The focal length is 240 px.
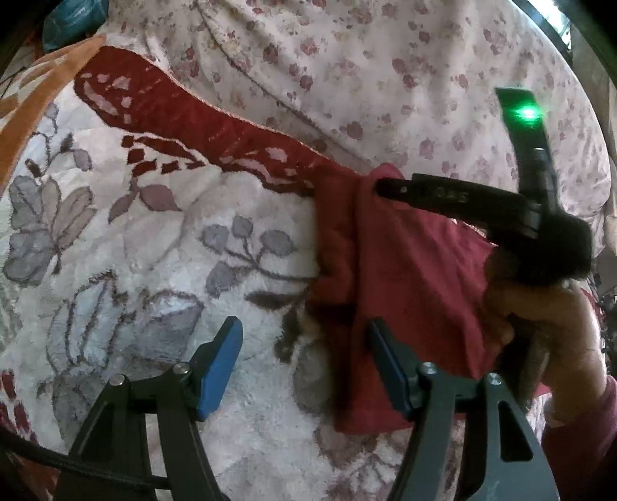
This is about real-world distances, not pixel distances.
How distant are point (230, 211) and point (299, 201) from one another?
7.2cm

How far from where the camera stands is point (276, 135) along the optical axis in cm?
28.7

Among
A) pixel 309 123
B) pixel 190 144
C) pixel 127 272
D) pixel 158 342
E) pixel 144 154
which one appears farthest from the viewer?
pixel 309 123

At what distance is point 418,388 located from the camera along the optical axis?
2.66 inches

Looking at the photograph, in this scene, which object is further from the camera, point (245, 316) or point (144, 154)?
point (144, 154)

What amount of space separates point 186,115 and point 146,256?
0.713ft

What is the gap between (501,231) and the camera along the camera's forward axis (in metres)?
0.095

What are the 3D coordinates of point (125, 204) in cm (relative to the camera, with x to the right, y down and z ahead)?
(-16.5, -4.9, 16.7)

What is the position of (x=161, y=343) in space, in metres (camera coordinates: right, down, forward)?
(-0.079, 0.047, 0.107)

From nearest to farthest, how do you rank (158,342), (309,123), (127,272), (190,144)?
(158,342) → (127,272) → (190,144) → (309,123)

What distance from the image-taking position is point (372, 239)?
0.168 m

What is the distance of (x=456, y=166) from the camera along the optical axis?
0.295 m

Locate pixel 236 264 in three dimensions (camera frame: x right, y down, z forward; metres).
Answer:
(-0.047, 0.005, 0.159)

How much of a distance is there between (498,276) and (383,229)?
0.094m

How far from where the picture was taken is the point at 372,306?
0.142 meters

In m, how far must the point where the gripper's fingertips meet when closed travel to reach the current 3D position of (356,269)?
0.051

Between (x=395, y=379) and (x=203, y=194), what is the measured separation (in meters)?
0.190

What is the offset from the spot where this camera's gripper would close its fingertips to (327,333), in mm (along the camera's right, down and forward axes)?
(15, 15, 19)

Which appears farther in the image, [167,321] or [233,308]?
[233,308]

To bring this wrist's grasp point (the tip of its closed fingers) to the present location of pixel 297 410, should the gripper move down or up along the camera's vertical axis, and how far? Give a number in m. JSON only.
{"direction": "down", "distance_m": 0.053}

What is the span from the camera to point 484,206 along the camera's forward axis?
99 mm

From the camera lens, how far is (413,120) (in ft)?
0.887

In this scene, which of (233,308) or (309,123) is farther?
(309,123)

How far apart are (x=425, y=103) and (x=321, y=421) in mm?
386

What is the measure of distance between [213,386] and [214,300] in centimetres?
7.2

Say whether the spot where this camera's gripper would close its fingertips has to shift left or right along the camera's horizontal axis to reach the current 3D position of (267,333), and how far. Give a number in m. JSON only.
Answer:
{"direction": "left", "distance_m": 0.023}

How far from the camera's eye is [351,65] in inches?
9.59
